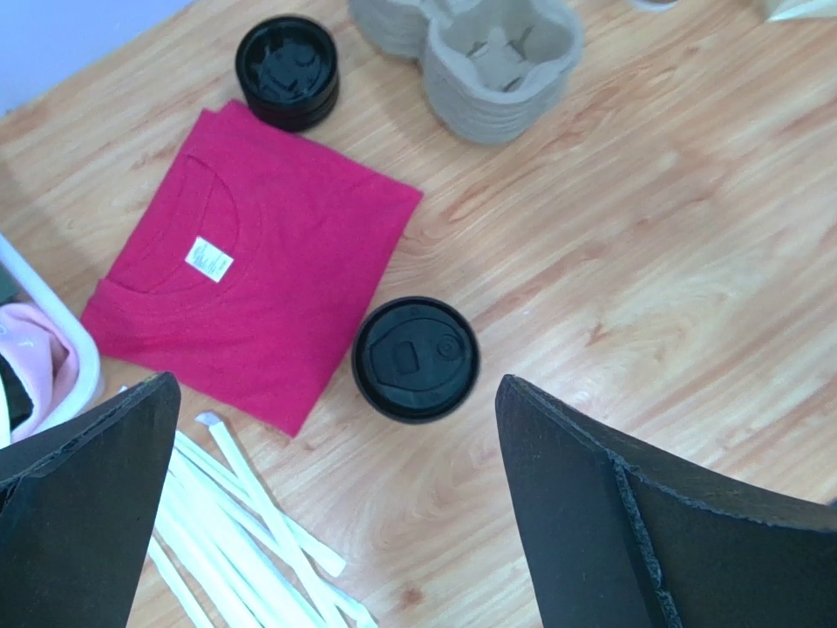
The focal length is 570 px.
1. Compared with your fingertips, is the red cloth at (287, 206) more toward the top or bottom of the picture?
top
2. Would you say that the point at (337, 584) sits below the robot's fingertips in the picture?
yes
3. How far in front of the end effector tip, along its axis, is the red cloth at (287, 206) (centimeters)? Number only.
31.8
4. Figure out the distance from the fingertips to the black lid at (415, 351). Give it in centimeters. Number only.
23.9
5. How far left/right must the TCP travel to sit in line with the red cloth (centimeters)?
4.9 to the left
